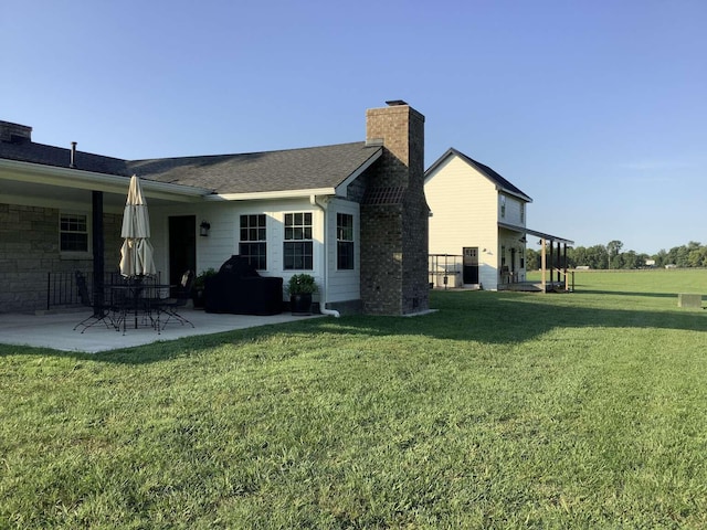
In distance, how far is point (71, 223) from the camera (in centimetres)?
1295

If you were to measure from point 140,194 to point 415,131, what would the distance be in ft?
22.0

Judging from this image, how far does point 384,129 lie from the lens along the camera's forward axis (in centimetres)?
1270

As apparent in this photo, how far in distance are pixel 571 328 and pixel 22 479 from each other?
969cm

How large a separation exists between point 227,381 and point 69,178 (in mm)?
6205

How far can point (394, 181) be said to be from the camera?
1259 centimetres

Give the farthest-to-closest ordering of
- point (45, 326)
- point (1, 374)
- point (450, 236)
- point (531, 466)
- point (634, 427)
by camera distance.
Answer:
point (450, 236), point (45, 326), point (1, 374), point (634, 427), point (531, 466)

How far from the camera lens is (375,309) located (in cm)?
1262

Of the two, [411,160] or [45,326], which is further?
[411,160]

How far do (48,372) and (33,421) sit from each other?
5.75ft

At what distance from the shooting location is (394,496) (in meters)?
2.91

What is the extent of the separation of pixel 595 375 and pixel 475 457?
3.25 m

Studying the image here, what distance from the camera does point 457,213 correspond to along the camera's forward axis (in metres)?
26.9

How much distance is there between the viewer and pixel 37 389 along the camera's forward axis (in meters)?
4.95

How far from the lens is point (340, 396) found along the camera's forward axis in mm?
4887

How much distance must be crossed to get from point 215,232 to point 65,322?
402 cm

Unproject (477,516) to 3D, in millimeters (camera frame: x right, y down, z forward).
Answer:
(631, 1277, 2691)

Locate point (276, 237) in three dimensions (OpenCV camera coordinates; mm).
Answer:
(-1750, -617, 12070)

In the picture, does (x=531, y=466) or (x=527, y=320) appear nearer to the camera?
(x=531, y=466)

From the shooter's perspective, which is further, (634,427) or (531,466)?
(634,427)

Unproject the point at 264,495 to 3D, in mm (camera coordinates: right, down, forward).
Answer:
(-486, 1260, 2896)

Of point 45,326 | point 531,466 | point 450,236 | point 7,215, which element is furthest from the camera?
point 450,236

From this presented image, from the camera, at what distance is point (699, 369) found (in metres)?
6.61
